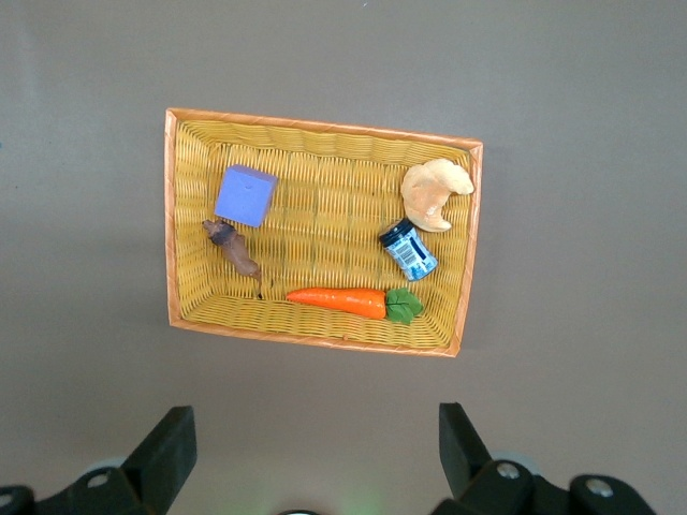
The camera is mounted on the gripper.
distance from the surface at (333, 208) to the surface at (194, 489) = 19.4 inches.
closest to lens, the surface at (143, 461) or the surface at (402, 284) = The surface at (143, 461).
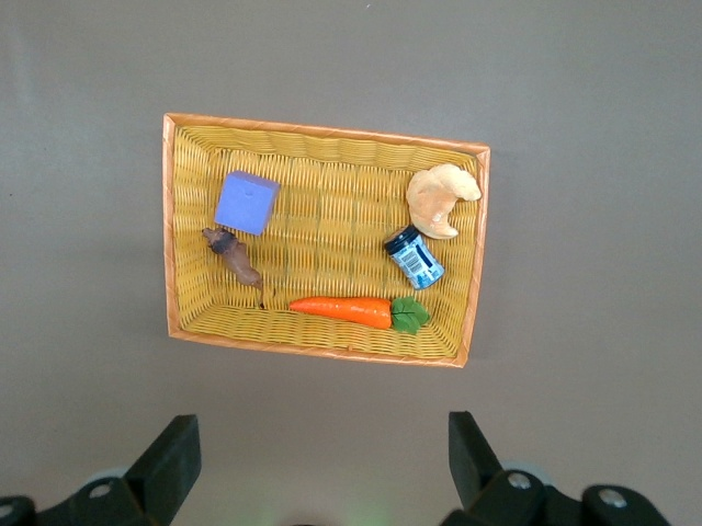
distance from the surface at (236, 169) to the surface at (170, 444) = 18.7 inches.
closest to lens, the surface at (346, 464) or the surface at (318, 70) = The surface at (318, 70).
